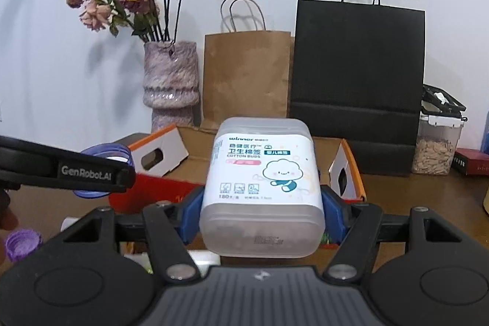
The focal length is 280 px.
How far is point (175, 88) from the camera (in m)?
0.57
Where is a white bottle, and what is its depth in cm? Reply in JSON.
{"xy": [263, 208], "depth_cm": 11.5}
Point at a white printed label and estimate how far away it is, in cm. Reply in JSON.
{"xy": [257, 168], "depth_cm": 13.5}
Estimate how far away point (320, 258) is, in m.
0.26
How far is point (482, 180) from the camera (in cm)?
44.8
